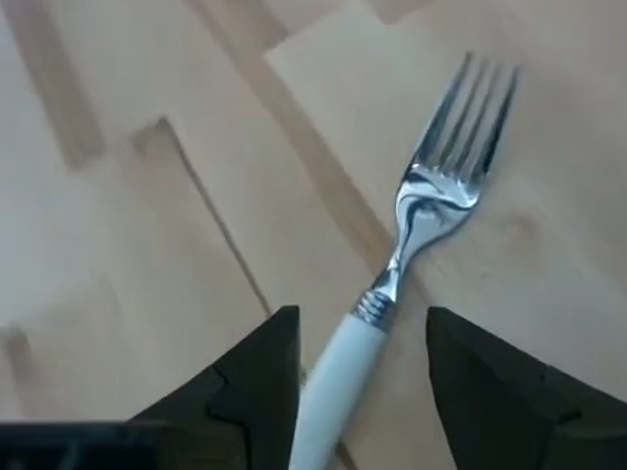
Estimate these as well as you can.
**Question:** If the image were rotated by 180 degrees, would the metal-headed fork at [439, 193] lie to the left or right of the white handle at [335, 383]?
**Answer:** left

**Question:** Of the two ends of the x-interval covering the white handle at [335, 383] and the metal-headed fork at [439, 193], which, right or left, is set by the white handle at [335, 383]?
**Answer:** left

